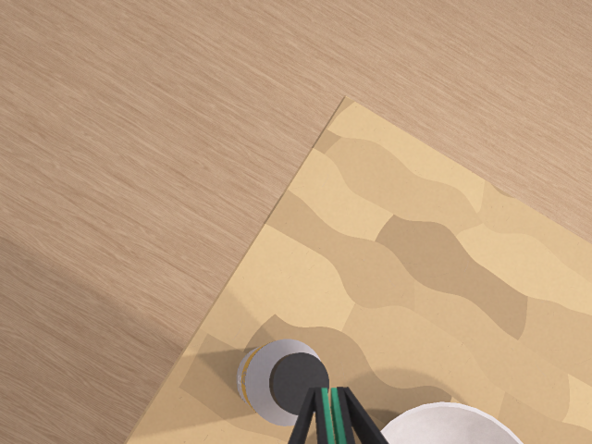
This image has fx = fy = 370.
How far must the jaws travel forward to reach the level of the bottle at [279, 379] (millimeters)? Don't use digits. seventy-four millimetres
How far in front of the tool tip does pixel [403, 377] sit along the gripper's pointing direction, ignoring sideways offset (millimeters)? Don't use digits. one hundred eighty-seven millimetres
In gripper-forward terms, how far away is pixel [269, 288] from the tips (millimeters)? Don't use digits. two hundred ten millimetres
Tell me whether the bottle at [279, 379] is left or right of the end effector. left
